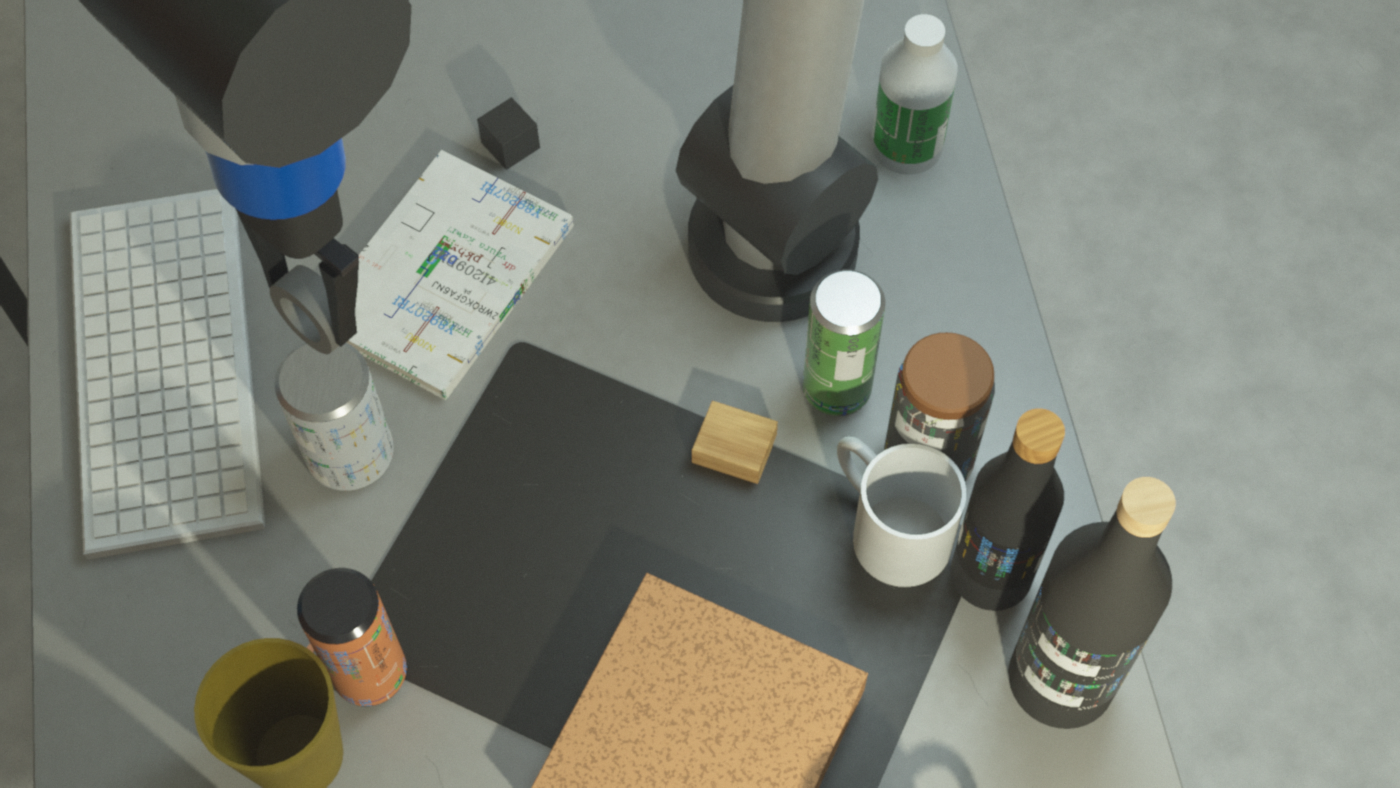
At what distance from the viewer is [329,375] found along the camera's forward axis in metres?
1.314

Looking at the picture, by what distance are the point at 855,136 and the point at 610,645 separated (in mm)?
496

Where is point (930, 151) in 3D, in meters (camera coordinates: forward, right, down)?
(1.514, 0.185, -0.194)

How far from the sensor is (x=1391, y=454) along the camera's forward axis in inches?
83.01

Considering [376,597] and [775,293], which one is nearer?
[376,597]

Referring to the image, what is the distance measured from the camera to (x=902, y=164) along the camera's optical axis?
152.5cm

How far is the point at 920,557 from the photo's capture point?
4.332 feet

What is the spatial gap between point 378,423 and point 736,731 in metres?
0.339

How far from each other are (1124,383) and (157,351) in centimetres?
114.4

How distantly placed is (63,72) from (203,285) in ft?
0.868

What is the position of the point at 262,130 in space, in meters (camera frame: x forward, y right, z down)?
(0.812, -0.188, -0.113)

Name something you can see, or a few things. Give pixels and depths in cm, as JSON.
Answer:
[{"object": "bottle", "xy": [914, 98], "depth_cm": 144.6}, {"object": "cup", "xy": [271, 715], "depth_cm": 131.0}]

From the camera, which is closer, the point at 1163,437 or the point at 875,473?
the point at 875,473

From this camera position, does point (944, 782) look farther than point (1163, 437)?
No

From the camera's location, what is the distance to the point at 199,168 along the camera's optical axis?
1.543 meters

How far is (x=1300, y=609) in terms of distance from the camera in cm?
202.4

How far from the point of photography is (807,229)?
136.9cm

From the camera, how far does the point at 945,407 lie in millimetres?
1283
